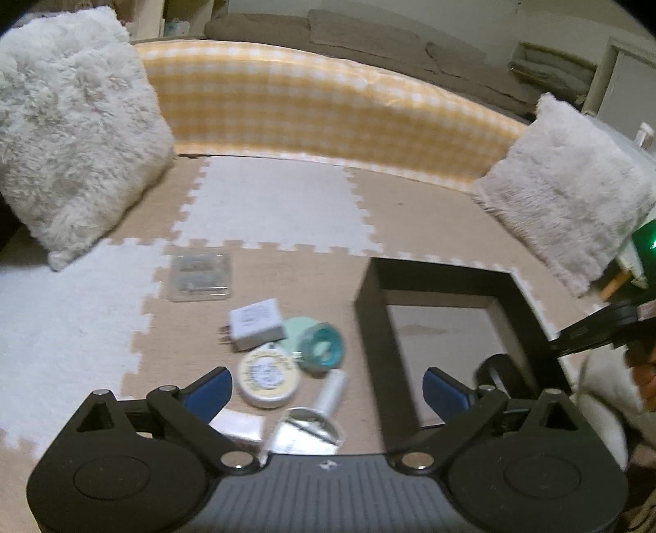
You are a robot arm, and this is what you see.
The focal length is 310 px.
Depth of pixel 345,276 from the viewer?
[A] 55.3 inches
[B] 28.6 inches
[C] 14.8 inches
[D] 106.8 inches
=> C
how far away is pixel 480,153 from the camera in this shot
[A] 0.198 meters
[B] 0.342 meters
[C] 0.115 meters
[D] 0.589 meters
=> D
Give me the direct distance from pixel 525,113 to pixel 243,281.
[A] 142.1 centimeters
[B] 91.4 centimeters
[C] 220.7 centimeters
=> C
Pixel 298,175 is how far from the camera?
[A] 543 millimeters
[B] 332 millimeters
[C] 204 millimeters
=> A
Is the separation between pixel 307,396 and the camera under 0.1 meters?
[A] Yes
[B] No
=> B
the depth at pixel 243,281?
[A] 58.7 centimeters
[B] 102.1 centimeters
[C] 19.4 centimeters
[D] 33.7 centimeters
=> D
